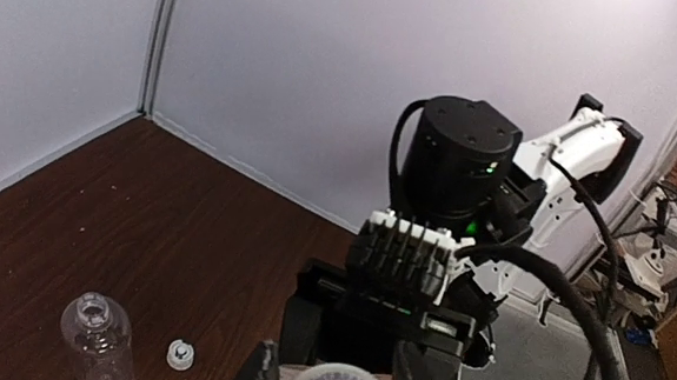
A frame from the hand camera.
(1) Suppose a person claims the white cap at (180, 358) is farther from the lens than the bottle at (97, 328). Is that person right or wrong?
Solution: Right
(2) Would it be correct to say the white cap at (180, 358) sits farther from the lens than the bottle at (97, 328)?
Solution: Yes
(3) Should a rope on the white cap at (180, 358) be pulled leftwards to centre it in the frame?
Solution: No
